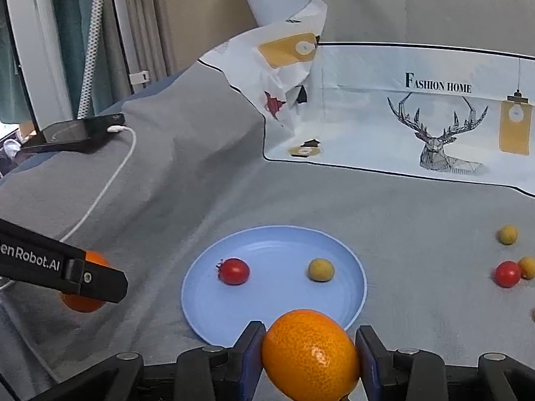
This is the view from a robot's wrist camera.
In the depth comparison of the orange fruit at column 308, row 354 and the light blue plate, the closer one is the orange fruit.
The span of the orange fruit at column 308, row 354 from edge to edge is three centimetres.
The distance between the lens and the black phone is thirty-nine centimetres.
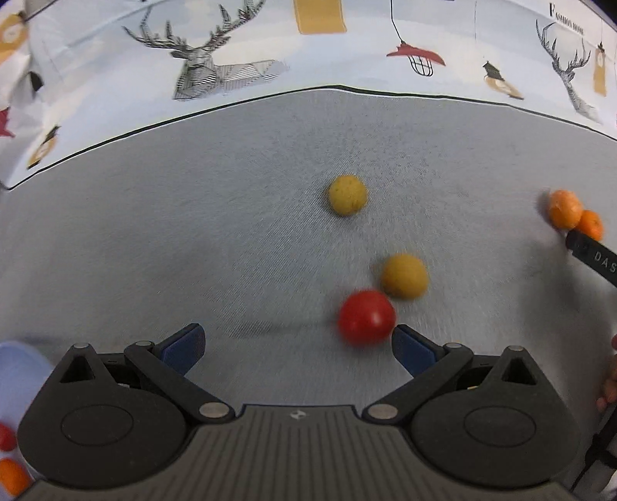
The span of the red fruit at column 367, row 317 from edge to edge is three centimetres.
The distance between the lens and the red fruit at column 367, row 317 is fourteen centimetres.
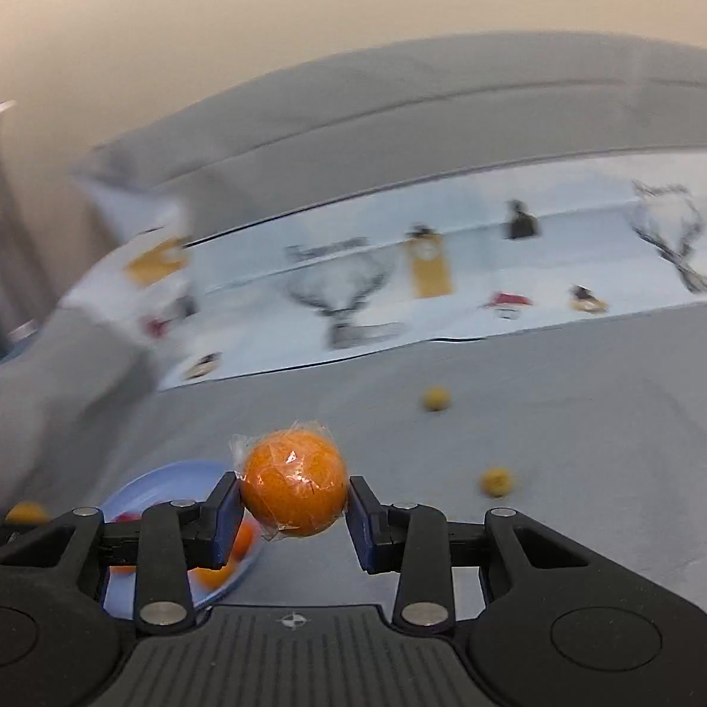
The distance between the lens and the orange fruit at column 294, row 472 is thirteen centimetres.
